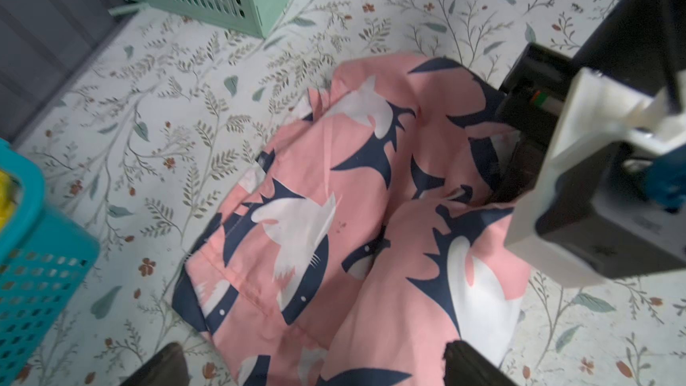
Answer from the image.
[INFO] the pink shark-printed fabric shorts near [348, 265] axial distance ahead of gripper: 4.4 inches.
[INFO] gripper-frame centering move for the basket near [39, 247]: Left 7.9 inches / down 1.1 inches.
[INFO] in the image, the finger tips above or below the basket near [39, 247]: Below.
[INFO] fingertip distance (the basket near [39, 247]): 8.8 inches.
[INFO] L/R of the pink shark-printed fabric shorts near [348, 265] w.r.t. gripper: Right.
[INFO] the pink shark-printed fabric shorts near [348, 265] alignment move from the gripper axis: Right 1.2 inches / down 2.2 inches.
